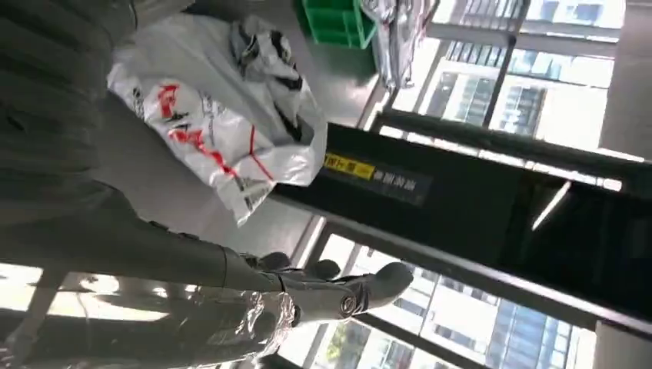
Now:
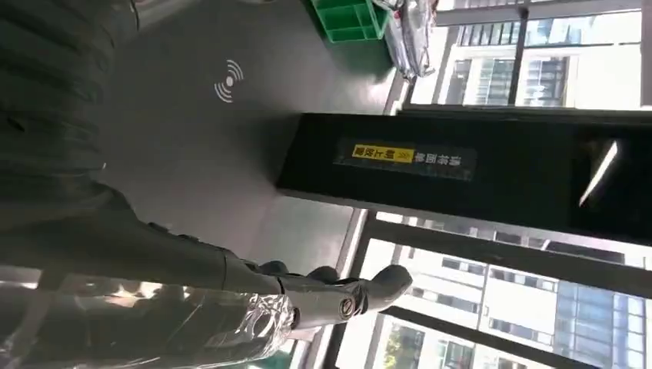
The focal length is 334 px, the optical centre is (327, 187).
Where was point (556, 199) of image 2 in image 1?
[493, 236]
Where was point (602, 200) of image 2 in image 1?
[533, 246]
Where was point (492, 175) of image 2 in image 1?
[441, 204]
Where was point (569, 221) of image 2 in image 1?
[500, 259]
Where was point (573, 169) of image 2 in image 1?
[512, 211]
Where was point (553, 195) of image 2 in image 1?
[491, 232]
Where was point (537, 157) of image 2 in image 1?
[484, 195]
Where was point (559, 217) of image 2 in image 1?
[492, 253]
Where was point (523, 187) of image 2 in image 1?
[467, 221]
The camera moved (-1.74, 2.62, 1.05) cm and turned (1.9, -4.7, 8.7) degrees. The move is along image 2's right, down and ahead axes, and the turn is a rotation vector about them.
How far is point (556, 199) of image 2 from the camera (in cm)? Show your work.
Same point in image 1: (493, 236)
Lens distortion: small
Without the rotation = (493, 236) rotated by (-1.9, 4.7, -8.7) degrees = (536, 221)
Shift in y = 221 - 199 = 22 px
Pixels from centre = 221 - 187 = 34 px
Depth = (focal length × move down - pixels from centre × move ahead) / shift = (334 × 2.62 - 34 × 1.05) / 22 = (875.08 - 35.7) / 22 = 839.38 / 22 = 38.2 cm
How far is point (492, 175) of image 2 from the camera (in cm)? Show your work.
Same point in image 1: (441, 204)
Lens distortion: small
Without the rotation = (441, 204) rotated by (-1.9, 4.7, -8.7) degrees = (475, 196)
Shift in y = 196 - 175 = 21 px
Pixels from centre = 196 - 187 = 9 px
Depth = (focal length × move down - pixels from centre × move ahead) / shift = (334 × 2.62 - 9 × 1.05) / 21 = (875.08 - 9.45) / 21 = 865.63 / 21 = 41.2 cm
